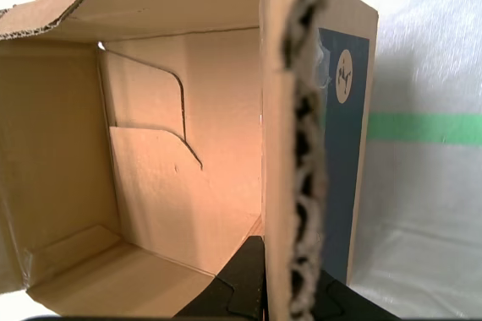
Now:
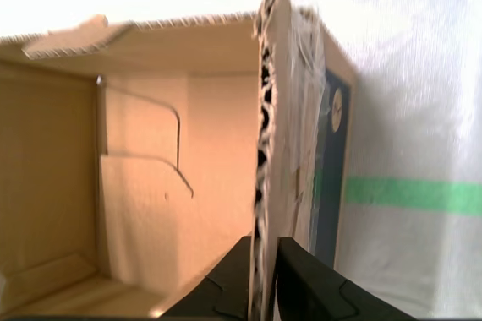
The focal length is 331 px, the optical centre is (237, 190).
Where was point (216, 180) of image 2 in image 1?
[225, 151]
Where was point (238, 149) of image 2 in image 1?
[244, 116]
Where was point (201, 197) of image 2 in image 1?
[211, 169]
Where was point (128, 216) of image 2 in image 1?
[143, 188]
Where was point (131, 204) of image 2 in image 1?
[144, 176]
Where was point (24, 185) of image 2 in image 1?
[36, 165]
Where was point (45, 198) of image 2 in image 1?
[59, 176]
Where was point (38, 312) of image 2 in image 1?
[66, 283]
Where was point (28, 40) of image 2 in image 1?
out of view
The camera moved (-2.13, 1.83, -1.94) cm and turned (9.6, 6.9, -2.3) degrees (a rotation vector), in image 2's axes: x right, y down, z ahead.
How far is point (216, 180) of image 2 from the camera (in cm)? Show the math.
Match in image 1: (225, 151)
Lens distortion: small
Corrected for the turn = (225, 151) rotated by (-9.6, -6.9, 2.3) degrees = (185, 205)
Shift in x = 185 − 216 = -31 px
Pixels from centre = 185 − 237 = -52 px
Depth = (focal length × move right − pixels from centre × move ahead) / shift = (331 × (-2.13) − (-52) × (-1.94)) / (-31) = (-705.03 − 100.88) / (-31) = -805.91 / (-31) = 26.0 cm
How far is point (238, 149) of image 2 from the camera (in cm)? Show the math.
Match in image 1: (244, 116)
Lens distortion: small
Corrected for the turn = (244, 116) rotated by (-9.6, -6.9, 2.3) degrees = (206, 172)
Shift in x = 206 − 238 = -32 px
Pixels from centre = 206 − 237 = -31 px
Depth = (focal length × move right − pixels from centre × move ahead) / shift = (331 × (-2.13) − (-31) × (-1.94)) / (-32) = (-705.03 − 60.14) / (-32) = -765.17 / (-32) = 23.9 cm
